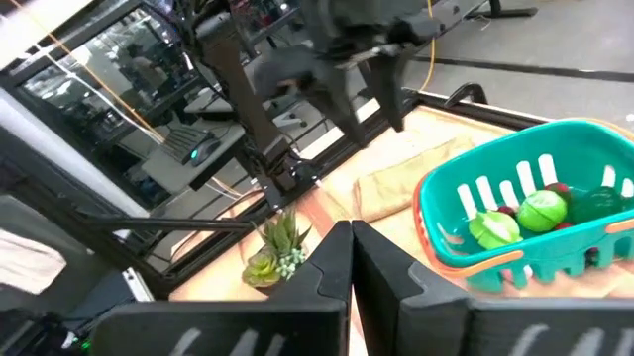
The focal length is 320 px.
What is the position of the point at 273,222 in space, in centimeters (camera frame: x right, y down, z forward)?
(-8.0, 6.9, 51.7)

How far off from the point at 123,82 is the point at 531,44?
12.386 ft

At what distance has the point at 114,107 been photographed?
10.999ft

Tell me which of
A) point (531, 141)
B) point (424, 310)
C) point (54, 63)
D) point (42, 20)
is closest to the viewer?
point (424, 310)

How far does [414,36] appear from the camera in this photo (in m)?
0.313

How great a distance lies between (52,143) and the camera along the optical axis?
2.965 meters

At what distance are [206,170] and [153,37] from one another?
2.966 metres

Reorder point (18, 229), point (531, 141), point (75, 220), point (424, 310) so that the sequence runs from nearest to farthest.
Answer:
point (424, 310)
point (531, 141)
point (75, 220)
point (18, 229)

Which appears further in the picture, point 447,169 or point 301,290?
point 447,169

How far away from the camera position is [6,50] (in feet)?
9.460

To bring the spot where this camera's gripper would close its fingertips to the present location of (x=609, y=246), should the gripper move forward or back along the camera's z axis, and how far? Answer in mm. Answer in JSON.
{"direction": "forward", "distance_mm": 190}

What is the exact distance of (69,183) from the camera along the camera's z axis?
9.930ft

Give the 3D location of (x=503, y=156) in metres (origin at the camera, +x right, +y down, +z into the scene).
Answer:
(0.231, -0.029, 0.412)

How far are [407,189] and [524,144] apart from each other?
0.206 m

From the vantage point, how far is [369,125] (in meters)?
0.802

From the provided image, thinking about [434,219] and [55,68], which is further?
[55,68]

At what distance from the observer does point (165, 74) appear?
3.445 metres

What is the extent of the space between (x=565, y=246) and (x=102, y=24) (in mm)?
3996

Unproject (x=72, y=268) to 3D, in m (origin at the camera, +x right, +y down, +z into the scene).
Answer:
(-1.283, 0.458, 1.624)

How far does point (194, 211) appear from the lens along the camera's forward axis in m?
2.975

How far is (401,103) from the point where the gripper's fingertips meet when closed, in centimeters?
23.2

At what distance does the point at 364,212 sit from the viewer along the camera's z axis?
574mm

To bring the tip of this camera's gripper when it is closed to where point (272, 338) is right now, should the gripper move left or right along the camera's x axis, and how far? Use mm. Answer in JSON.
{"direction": "left", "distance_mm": 16}

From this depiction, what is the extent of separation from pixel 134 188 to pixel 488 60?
3748mm

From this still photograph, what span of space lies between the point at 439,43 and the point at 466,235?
130.64 inches

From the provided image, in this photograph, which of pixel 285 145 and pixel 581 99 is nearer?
pixel 285 145

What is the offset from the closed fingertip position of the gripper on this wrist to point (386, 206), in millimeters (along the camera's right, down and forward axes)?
(99, 29, 452)
